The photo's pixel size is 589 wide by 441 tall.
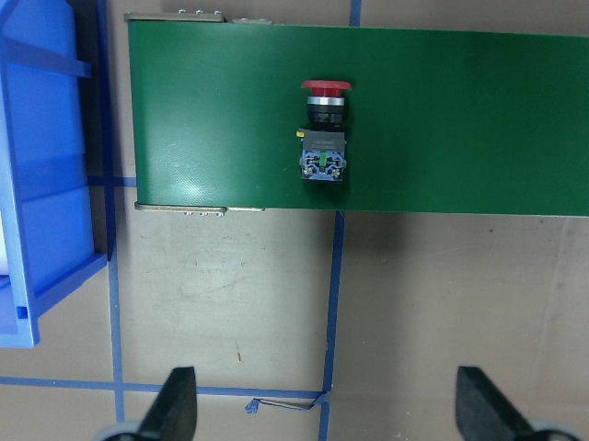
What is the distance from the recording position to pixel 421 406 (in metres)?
0.50

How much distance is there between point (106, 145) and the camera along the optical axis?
0.43 metres

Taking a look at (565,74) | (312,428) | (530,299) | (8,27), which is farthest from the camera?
(312,428)

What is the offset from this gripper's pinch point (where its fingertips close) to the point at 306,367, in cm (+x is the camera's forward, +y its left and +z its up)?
(32.6, 0.1, -10.9)

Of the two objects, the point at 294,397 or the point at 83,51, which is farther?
the point at 294,397

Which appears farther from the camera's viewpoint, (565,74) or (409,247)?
(409,247)

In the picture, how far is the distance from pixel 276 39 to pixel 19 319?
0.963 ft

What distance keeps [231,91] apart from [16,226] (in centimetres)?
19.1

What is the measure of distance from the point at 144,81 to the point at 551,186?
359 mm

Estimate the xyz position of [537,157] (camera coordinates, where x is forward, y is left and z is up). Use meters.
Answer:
(0.367, -0.206, 0.056)

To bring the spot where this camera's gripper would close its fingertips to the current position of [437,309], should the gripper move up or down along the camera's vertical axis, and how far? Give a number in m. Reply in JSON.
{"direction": "down", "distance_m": 0.039}

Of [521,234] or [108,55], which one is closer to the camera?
[108,55]

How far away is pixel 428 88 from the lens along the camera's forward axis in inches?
13.90

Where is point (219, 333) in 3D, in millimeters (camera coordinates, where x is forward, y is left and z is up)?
(477, 86, -124)

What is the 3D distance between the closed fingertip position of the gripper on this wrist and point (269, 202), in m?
0.23

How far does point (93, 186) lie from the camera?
0.44m

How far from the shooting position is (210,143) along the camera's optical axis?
0.36 metres

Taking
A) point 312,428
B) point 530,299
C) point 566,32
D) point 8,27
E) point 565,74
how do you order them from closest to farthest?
point 8,27, point 565,74, point 566,32, point 530,299, point 312,428

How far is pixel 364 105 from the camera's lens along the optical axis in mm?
356

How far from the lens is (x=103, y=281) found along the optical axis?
1.517ft

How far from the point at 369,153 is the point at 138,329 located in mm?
318

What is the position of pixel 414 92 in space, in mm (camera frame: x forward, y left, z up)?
(354, -97, 108)

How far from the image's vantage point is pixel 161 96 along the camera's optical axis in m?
0.35

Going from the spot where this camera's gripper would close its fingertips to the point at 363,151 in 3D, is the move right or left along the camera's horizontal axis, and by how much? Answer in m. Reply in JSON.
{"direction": "right", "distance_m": 0.044}

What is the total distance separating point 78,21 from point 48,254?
222 mm

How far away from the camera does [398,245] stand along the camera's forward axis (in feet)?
1.49

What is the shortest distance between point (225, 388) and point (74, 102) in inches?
13.48
